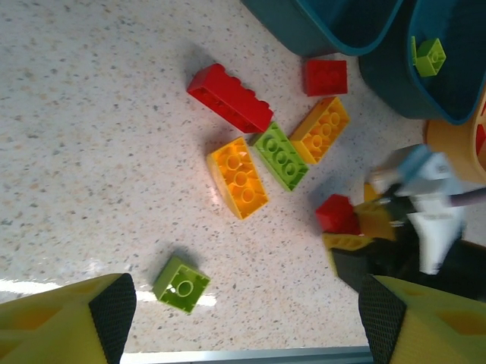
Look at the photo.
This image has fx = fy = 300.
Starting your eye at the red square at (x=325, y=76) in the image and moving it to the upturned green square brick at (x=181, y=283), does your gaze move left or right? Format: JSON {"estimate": "left"}
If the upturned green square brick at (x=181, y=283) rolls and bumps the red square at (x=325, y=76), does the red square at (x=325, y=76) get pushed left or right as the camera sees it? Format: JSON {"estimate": "right"}
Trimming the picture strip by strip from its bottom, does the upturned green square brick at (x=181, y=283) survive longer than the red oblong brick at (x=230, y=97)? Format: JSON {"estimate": "no"}
